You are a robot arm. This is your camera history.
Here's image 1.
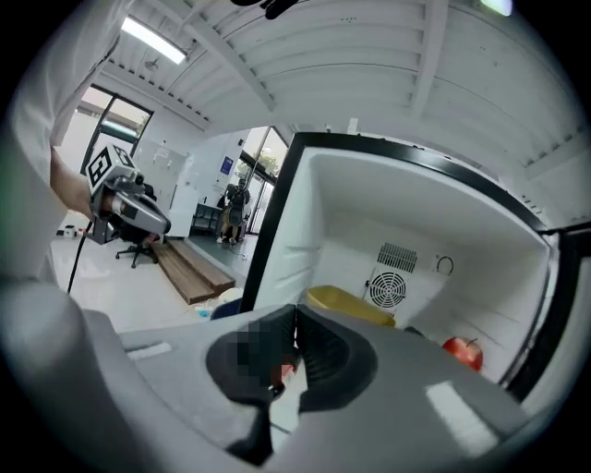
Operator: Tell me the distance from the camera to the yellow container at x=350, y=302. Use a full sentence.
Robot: Relative to the camera, the yellow container at x=350, y=302 sits at a depth of 0.9 ft.
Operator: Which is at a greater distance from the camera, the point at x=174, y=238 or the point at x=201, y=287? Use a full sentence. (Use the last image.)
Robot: Comparing how far the point at x=174, y=238 and the point at x=201, y=287 are from the camera, the farther is the point at x=174, y=238.
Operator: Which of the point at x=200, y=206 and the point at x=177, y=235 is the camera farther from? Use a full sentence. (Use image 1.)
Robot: Looking at the point at x=200, y=206 and the point at x=177, y=235, the one further back is the point at x=200, y=206.
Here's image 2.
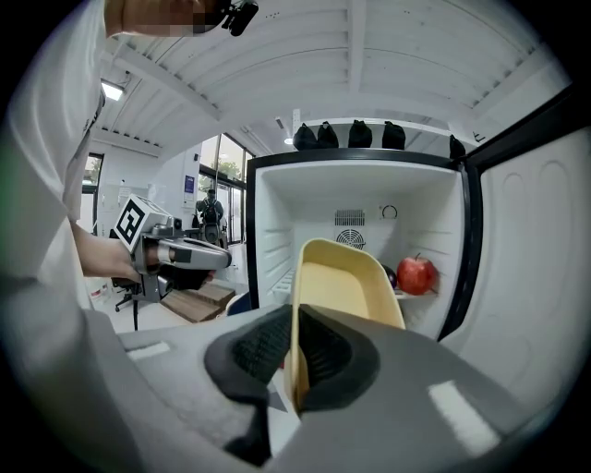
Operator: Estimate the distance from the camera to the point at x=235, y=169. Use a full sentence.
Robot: Seen from the camera, the point at x=235, y=169 lies at a depth of 15.4 ft.
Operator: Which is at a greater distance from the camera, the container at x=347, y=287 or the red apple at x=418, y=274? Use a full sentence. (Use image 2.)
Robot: Of the container at x=347, y=287 and the red apple at x=418, y=274, the one with the larger depth is the red apple.
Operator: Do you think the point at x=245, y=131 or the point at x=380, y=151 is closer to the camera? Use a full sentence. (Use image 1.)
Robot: When the point at x=245, y=131 and the point at x=380, y=151 are compared by distance to the camera, the closer is the point at x=380, y=151.
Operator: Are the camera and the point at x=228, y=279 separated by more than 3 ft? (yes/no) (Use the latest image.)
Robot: Yes
